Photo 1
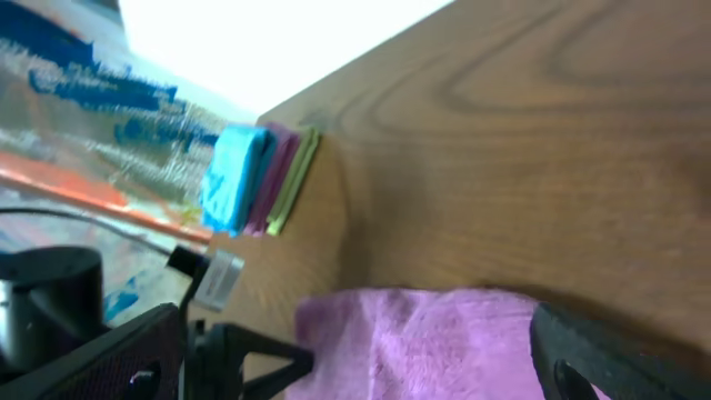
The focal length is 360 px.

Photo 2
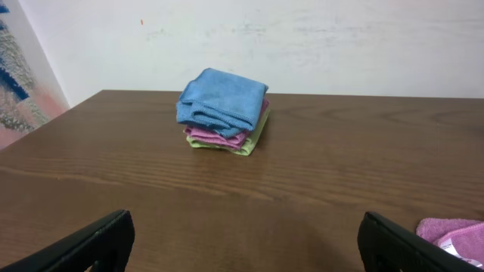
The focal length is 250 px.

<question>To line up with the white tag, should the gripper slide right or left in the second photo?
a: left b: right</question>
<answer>b: right</answer>
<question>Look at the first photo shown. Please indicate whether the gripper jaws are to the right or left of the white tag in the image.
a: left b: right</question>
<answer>b: right</answer>
